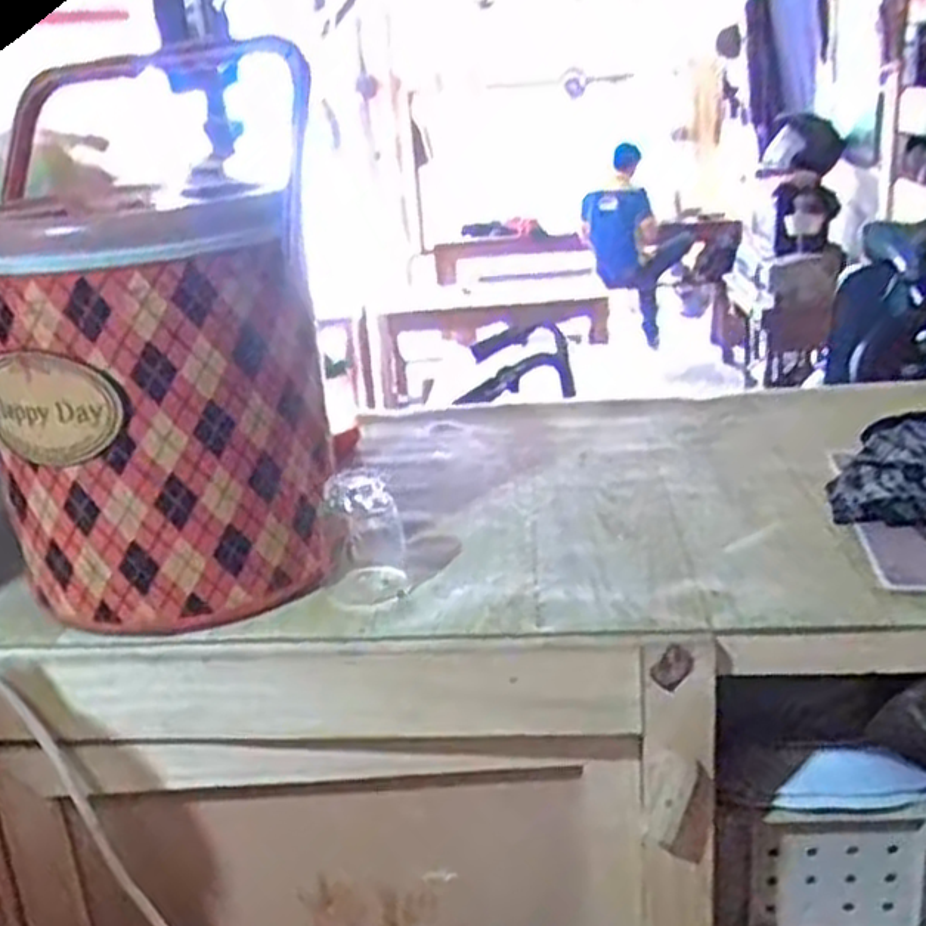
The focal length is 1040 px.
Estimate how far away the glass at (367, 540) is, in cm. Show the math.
Endpoints: (364, 472), (370, 608)
Actual size ~ 10.9 cm
Apparent size = sqrt((370 - 364)**2 + (608 - 472)**2) = 136 px
Distance = focal length * actual size / apparent size = 1040 * 10.9 / 136 = 83.4 cm
